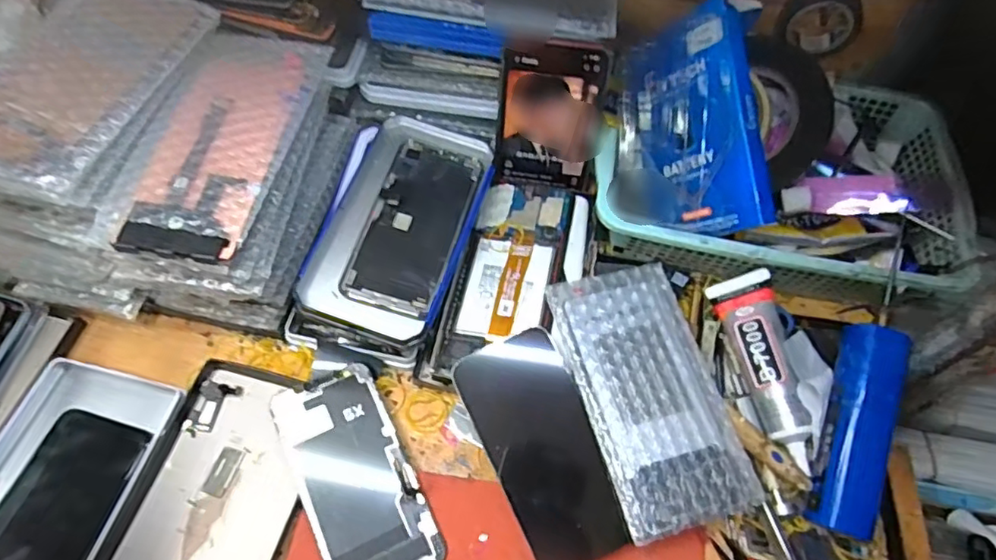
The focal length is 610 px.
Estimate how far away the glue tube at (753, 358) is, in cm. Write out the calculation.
Edge pixels: (736, 276), (810, 476)
Physical span ~ 14.9 cm
Span in the image = sqrt((810 - 736)**2 + (476 - 276)**2) = 213 px
Depth = focal length * physical span / span in the image = 610 * 14.9 / 213 = 42.7 cm
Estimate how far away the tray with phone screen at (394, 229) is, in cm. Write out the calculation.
Edge pixels: (439, 127), (356, 330)
Physical span ~ 16.4 cm
Span in the image = sqrt((439 - 356)**2 + (330 - 127)**2) = 219 px
Depth = focal length * physical span / span in the image = 610 * 16.4 / 219 = 45.7 cm
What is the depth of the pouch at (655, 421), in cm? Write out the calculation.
Edge pixels: (606, 273), (705, 524)
Physical span ~ 18.3 cm
Span in the image = sqrt((705 - 606)**2 + (524 - 273)**2) = 270 px
Depth = focal length * physical span / span in the image = 610 * 18.3 / 270 = 41.3 cm
